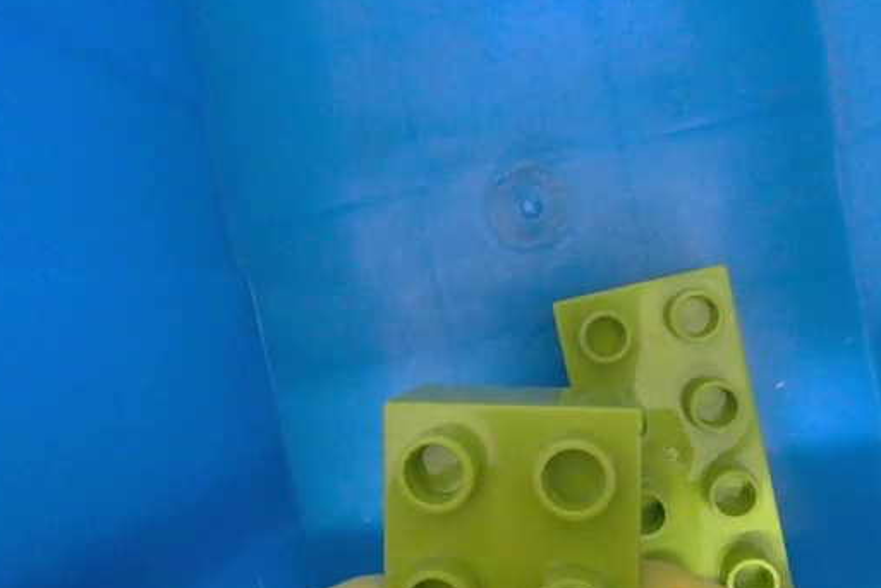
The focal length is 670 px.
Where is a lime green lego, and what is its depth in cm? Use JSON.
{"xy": [512, 573], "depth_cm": 7.9}
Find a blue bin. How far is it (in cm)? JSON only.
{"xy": [466, 160], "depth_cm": 13.9}
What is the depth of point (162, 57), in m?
0.129
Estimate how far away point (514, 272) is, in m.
0.140
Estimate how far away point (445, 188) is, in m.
0.140
